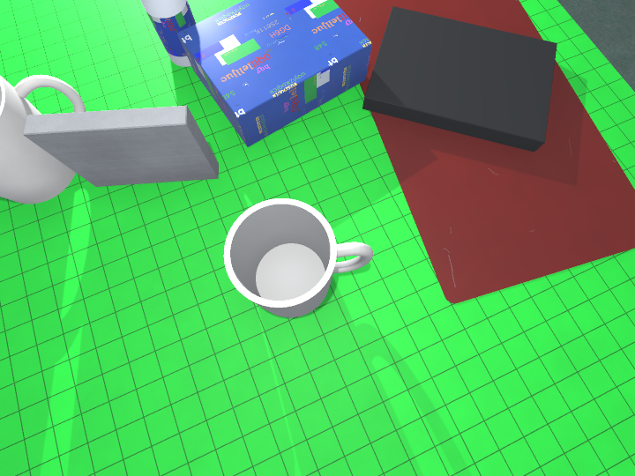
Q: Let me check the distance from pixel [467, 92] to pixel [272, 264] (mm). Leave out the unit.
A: 276
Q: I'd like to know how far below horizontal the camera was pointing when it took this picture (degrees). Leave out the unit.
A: 73
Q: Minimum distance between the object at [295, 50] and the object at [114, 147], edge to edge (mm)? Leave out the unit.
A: 35
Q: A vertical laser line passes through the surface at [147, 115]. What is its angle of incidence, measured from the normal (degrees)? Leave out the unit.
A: 0
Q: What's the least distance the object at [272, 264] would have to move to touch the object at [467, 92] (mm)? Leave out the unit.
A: 168
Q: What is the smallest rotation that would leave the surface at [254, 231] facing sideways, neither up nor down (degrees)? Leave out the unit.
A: 0
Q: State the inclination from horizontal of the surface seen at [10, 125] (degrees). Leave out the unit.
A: 89
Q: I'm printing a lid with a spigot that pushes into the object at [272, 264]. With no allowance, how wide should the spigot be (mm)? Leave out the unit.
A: 68
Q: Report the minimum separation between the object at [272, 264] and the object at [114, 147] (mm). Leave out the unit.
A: 93
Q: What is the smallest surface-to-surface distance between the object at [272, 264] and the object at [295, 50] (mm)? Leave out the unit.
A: 112
